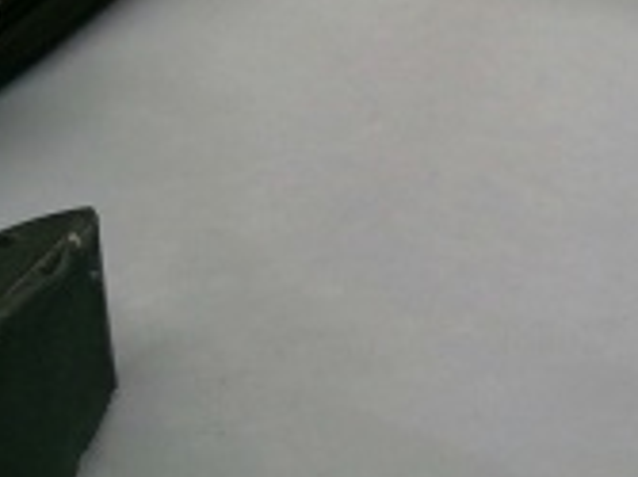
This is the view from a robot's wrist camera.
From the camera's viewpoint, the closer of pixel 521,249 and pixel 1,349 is pixel 1,349.
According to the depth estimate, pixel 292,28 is thirteen centimetres from the camera.
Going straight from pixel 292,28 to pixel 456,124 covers three centimetres.
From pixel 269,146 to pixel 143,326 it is three centimetres.
